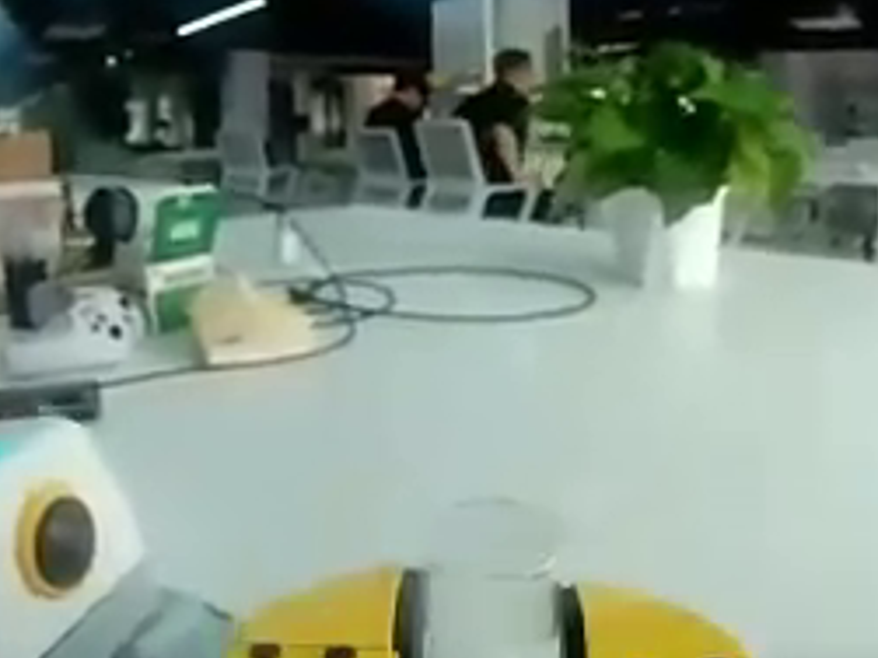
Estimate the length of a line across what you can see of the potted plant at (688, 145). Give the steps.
True span ≈ 25.1 cm
Edges: (605, 201), (774, 89)
Span in pixels = sqrt((774 - 605)^2 + (201 - 89)^2) = 203 px
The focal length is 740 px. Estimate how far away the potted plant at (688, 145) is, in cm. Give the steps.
Depth = focal length * true span / span in pixels = 740 * 25.1 / 203 = 91.5 cm
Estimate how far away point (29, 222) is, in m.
0.844
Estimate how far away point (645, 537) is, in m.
0.361
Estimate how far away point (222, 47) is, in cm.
509.6
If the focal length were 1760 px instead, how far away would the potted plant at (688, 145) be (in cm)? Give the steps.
Depth = focal length * true span / span in pixels = 1760 * 25.1 / 203 = 217.6 cm
